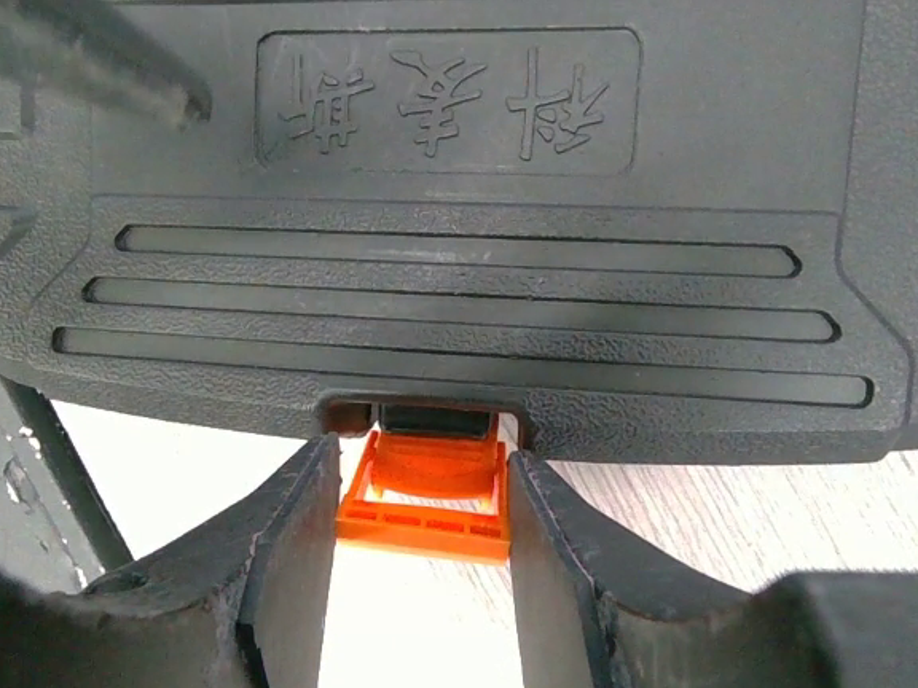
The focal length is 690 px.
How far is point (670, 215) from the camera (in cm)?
13.1
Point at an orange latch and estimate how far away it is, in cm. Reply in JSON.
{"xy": [416, 465], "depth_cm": 14.7}
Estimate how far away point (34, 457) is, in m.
0.237
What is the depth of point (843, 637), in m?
0.032
